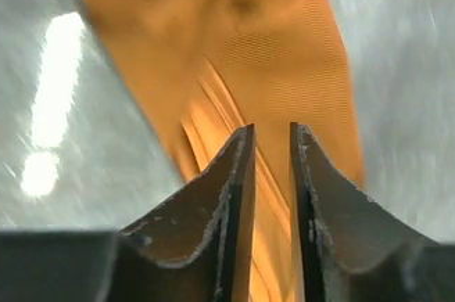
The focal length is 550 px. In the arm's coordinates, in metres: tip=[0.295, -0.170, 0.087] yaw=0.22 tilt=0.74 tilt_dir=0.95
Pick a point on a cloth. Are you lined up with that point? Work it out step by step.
Cloth: at (215, 27)
Going straight down, the gripper lands at: (164, 56)
Gap right in the image ≈ 0.023 m
Gap up in the image ≈ 0.007 m
Image right, in the arm's axes = (cos(yaw), sin(yaw)) = (cos(0.22), sin(0.22)) = (0.976, 0.218)
Image up, in the arm's axes = (-sin(yaw), cos(yaw)) = (-0.218, 0.976)
Move = gap right × image right + gap up × image up = 0.023 × (0.976, 0.218) + 0.007 × (-0.218, 0.976) = (0.021, 0.012) m
Goal = tip + move = (0.295, -0.170) + (0.021, 0.012) = (0.316, -0.158) m
Distance to move = √(0.021² + 0.012²) = 0.024 m
Lined up (within 0.02 m)? 0.024 ≥ 0.02, so no
